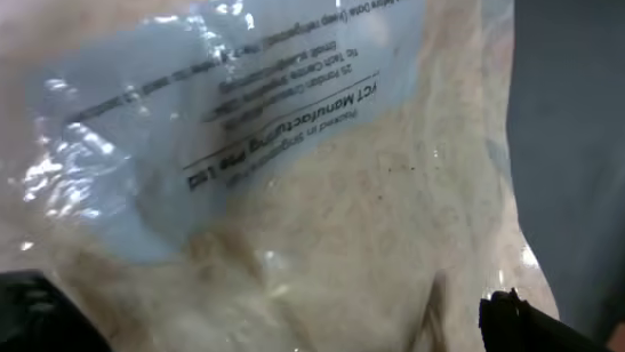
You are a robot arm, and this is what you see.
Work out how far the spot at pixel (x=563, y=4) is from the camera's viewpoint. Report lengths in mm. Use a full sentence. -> The distance between the lens and the spot at pixel (x=563, y=4) is 127 mm.
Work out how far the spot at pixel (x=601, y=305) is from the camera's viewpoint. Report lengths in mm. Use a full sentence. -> The distance between the lens and the spot at pixel (x=601, y=305) is 179 mm.
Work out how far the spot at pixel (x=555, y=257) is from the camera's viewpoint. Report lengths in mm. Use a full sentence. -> The distance between the lens and the spot at pixel (x=555, y=257) is 166 mm.
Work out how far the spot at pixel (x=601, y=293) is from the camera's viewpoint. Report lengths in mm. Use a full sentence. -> The distance between the lens and the spot at pixel (x=601, y=293) is 178 mm.
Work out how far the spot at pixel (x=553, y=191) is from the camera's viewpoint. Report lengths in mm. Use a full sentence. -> The distance between the lens and the spot at pixel (x=553, y=191) is 152 mm.
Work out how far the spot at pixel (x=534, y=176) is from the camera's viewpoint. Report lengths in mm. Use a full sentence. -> The distance between the lens and the spot at pixel (x=534, y=176) is 146 mm.
